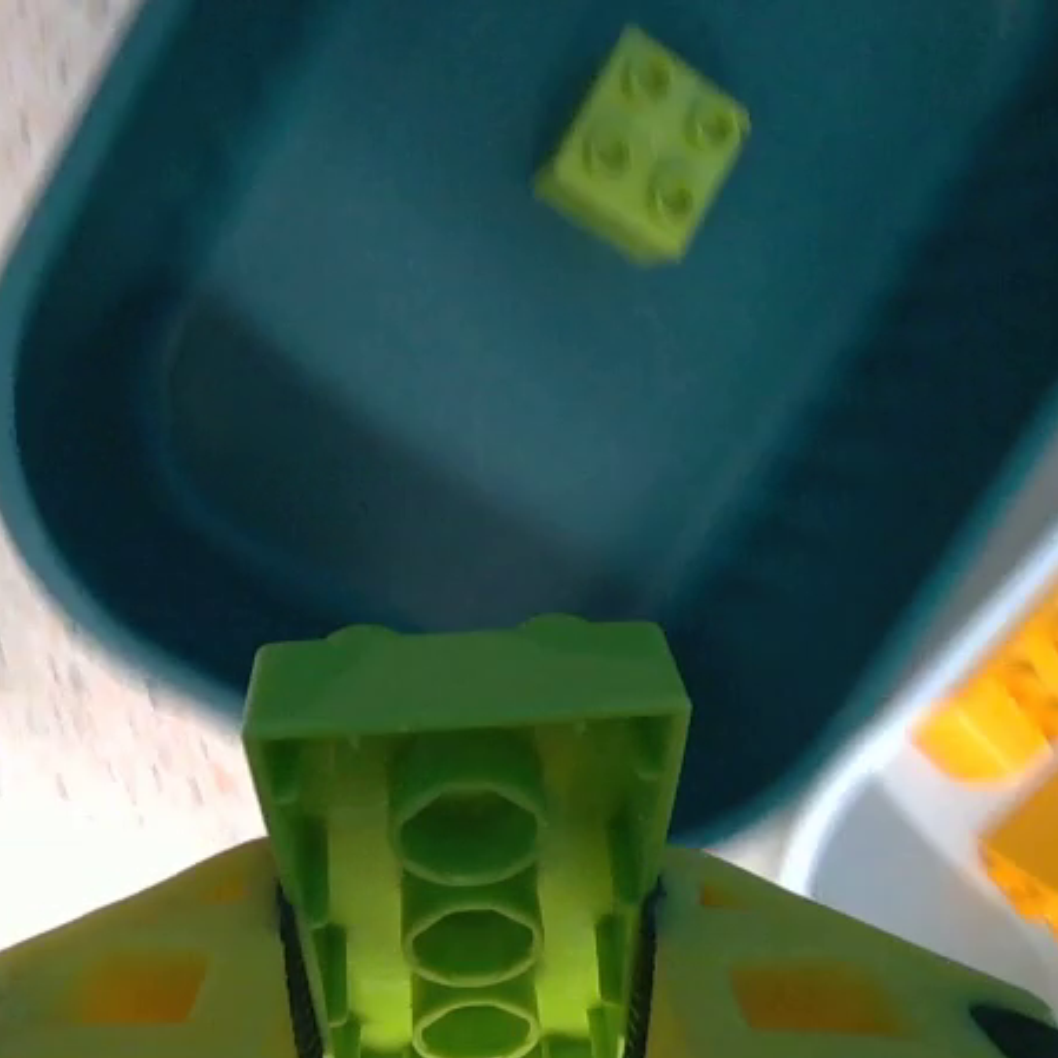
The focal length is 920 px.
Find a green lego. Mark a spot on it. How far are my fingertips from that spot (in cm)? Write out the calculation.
Where the fingertips would meet: at (471, 901), depth ≈ 9.3 cm
Green lego: at (644, 159), depth ≈ 18.5 cm
Forward = object depth − fingertip depth = 18.5 − 9.3 = 9.2 cm
Right of the fingertips ≈ 3.6 cm
Down from the fingertips ≈ -11.6 cm
Total distance = √(forward² + right² + down²) = √(9.2² + 3.6² + (-11.6)²) = 15.2 cm
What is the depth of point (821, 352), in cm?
22.0
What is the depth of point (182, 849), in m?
0.219
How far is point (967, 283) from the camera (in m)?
0.201
